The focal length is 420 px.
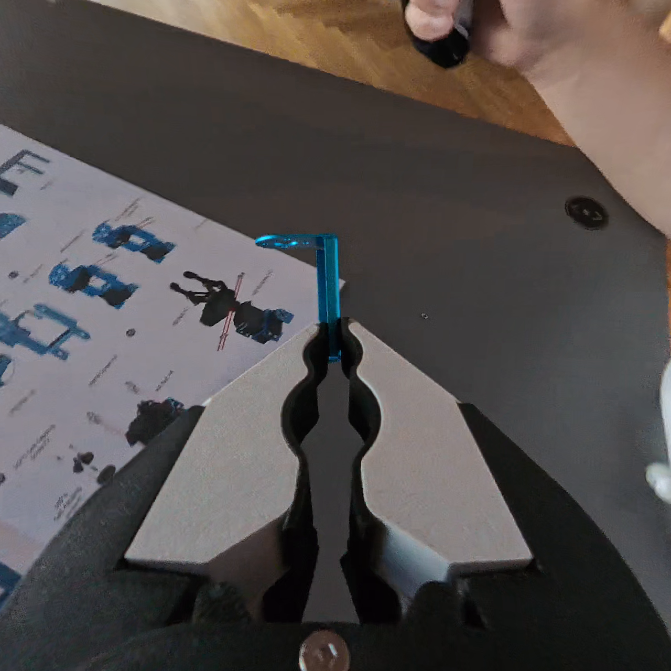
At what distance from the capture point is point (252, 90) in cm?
37.9

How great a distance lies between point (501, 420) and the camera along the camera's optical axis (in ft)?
0.810

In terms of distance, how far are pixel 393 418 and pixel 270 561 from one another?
0.124ft

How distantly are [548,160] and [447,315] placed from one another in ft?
0.642

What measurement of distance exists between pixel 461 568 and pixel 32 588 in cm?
6.3

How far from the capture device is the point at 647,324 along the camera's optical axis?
29.4 centimetres

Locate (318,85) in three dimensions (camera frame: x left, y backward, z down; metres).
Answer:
(0.015, -0.392, -0.219)

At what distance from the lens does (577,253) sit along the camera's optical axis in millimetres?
321

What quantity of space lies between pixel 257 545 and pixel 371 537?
19 mm

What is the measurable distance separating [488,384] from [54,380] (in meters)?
0.249

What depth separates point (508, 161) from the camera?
1.201 ft

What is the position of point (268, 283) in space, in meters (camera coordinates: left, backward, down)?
(0.043, -0.279, -0.032)

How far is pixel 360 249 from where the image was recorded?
0.302m

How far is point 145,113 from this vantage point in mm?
349

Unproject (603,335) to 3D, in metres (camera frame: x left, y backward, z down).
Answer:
(-0.182, -0.285, 0.001)

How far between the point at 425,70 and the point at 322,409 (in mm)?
2645

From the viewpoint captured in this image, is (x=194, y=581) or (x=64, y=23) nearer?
(x=194, y=581)

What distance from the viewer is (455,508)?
0.070m

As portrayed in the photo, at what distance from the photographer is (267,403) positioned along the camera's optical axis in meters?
0.096
